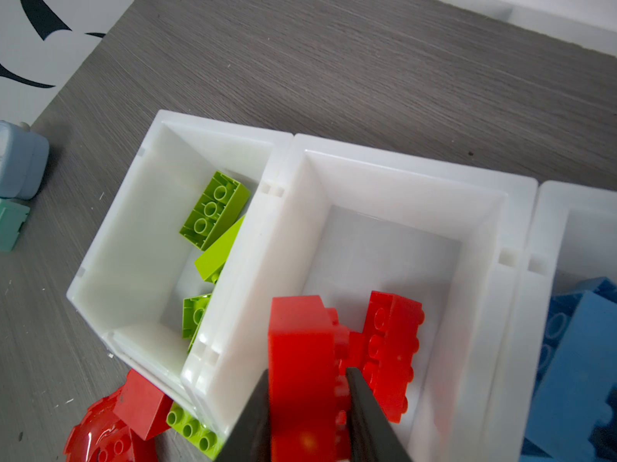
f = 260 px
- Answer right or left: which side of the gripper is the red lego seen at (144, 405) on in the image?
= left
- In which vertical direction, as seen in the image, should the gripper move to get farther from the red lego seen at (144, 405)?
= up
- If the gripper heads right from where it is now, is it moving toward the lime green brick seen at (219, 206)? Reply YES or NO.
= NO.
- The red lego seen at (144, 405) is the goal: which vertical direction on screen gets the lime green brick seen at (219, 206) there?
= down
